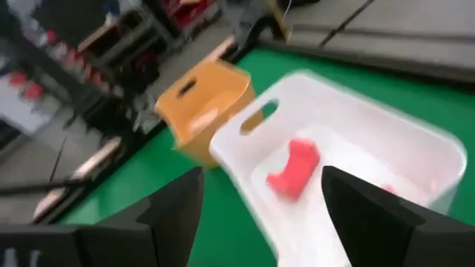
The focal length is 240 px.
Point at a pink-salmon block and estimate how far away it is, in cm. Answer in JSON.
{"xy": [293, 169], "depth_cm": 26.8}
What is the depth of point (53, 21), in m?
3.071
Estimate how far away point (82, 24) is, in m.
3.167
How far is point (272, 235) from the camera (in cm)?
18.7
